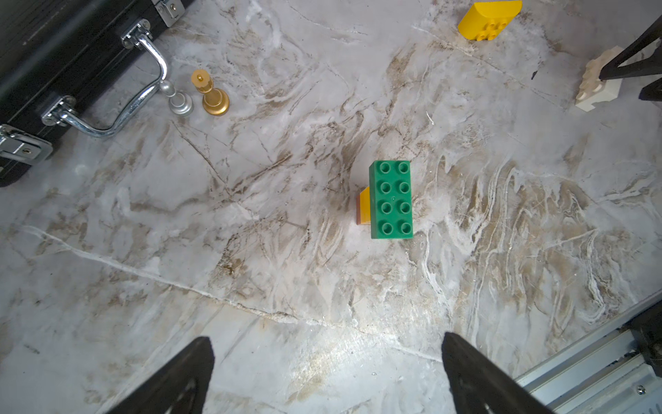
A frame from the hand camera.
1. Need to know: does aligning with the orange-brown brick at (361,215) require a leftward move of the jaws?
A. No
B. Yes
A. No
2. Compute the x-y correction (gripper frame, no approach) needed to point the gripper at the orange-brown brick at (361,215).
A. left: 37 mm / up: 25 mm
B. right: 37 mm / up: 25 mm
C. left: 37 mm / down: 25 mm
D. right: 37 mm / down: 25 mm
D. right: 37 mm / down: 25 mm
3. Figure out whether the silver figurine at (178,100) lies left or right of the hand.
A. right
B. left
B. left
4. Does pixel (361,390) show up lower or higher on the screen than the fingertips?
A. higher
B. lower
B. lower
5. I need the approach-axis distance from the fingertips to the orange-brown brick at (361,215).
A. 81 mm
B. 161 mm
B. 161 mm
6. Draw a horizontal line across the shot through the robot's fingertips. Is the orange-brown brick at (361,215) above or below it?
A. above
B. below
A. above
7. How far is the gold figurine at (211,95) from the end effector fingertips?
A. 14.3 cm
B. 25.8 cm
B. 25.8 cm
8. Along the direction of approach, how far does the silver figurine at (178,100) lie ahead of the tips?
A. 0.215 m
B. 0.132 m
A. 0.215 m
